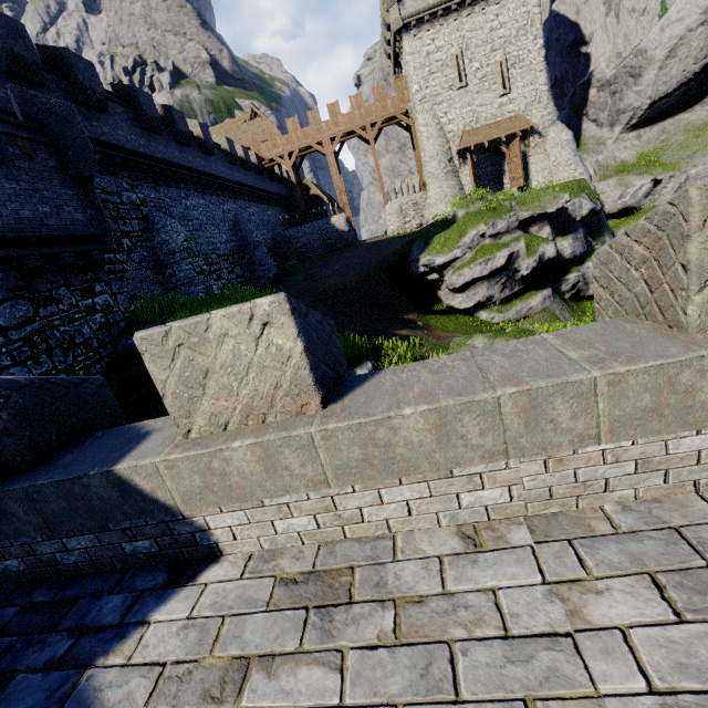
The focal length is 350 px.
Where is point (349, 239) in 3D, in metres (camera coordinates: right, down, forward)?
(-0.48, -11.13, 34.41)

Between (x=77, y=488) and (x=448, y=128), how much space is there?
33.6 m

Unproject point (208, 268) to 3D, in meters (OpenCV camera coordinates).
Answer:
(-9.10, -5.36, 22.14)

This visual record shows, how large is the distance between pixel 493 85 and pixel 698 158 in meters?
16.5

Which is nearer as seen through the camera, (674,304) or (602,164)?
(674,304)

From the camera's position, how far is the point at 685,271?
231 cm

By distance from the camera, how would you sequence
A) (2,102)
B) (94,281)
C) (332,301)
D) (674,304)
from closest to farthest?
1. (674,304)
2. (94,281)
3. (2,102)
4. (332,301)

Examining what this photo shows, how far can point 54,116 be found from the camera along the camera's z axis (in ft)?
31.2

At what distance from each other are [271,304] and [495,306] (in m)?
19.0

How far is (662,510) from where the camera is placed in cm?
241

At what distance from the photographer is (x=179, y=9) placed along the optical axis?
259 ft

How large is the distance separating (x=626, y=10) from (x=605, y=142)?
24170mm

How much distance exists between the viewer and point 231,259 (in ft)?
83.6

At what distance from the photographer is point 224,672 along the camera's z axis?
2.23m

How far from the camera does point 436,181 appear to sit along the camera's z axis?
29672 millimetres

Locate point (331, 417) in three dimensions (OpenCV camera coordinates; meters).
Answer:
(-0.17, 0.49, 2.71)

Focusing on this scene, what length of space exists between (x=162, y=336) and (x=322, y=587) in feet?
7.39

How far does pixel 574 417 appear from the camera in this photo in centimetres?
237

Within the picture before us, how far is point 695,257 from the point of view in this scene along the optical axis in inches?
88.1

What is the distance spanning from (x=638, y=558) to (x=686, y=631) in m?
0.40

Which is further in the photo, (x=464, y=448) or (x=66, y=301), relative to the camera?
(x=66, y=301)

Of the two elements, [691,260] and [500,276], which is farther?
[500,276]

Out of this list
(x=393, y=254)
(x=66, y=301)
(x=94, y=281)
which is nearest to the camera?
(x=66, y=301)
